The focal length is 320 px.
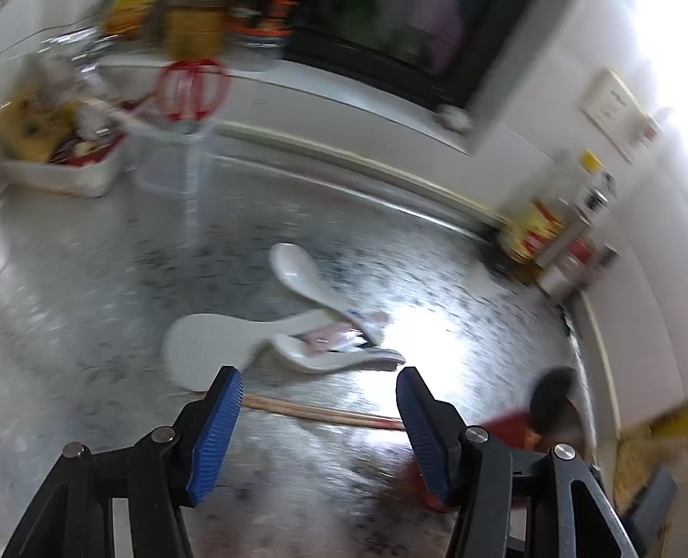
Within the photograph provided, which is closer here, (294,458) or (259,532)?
(259,532)

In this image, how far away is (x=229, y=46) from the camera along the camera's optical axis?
0.994 feet

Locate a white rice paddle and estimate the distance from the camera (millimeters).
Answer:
[214,345], 251 millimeters

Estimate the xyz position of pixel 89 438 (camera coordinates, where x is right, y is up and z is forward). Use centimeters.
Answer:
(-20.0, -12.6, 17.2)

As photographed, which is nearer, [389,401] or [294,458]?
[294,458]

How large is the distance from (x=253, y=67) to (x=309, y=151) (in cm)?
13.8

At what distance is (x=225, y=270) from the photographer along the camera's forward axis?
1.011 feet

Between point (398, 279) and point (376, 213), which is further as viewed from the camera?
point (376, 213)

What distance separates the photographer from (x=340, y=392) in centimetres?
28.3

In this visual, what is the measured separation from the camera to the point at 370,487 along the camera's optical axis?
0.241m

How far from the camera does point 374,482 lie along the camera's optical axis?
0.802 ft

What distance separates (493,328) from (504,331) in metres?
0.024

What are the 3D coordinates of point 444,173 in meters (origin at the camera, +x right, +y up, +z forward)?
(0.150, 0.156, 0.442)

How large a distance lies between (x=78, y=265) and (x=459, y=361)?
434mm

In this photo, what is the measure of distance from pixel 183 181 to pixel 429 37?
41.8cm

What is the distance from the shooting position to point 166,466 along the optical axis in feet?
0.193

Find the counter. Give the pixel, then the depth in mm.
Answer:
[84, 272], 242 mm

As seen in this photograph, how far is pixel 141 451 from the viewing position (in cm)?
6.0

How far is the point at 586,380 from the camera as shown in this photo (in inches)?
17.31
